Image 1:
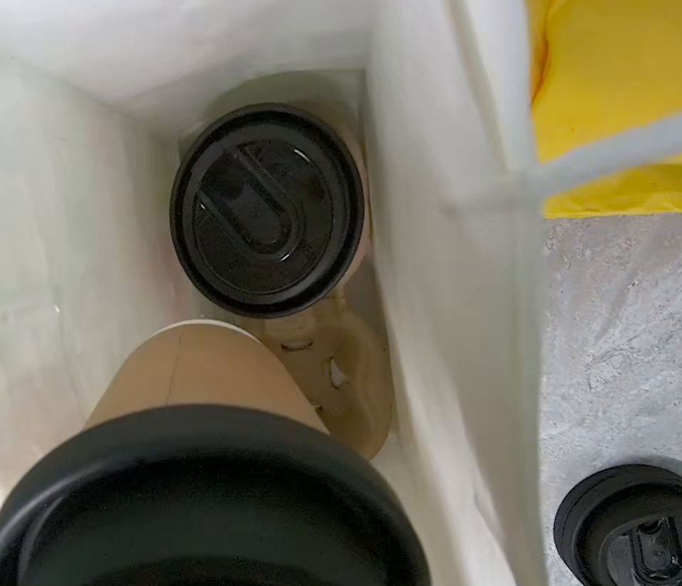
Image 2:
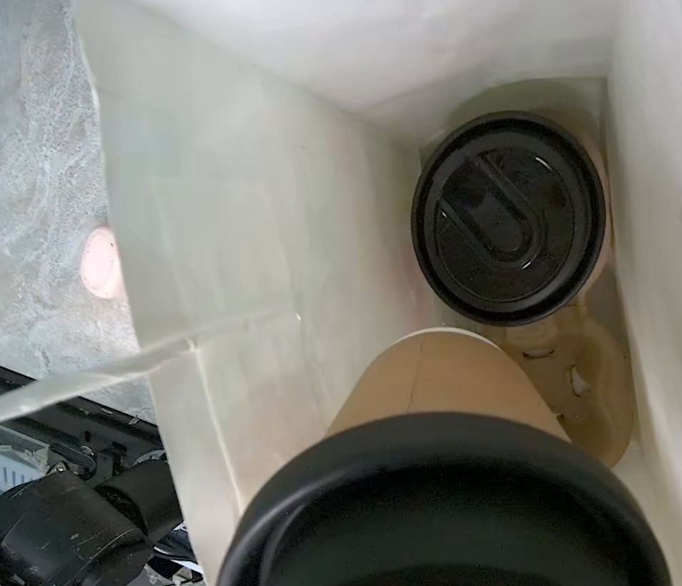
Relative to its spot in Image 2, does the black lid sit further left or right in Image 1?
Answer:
left
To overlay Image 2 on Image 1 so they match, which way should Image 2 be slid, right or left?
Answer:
left
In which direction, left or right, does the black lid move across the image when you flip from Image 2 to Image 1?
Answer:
left
